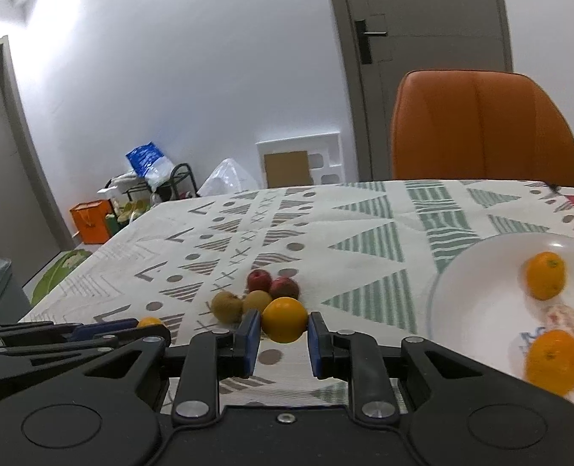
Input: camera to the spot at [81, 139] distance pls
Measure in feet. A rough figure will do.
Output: 7 feet
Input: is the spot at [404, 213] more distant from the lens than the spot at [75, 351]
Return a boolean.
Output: true
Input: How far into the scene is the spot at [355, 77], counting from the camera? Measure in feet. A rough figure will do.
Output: 5 feet
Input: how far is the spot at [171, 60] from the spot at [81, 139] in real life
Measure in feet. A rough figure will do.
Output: 3 feet
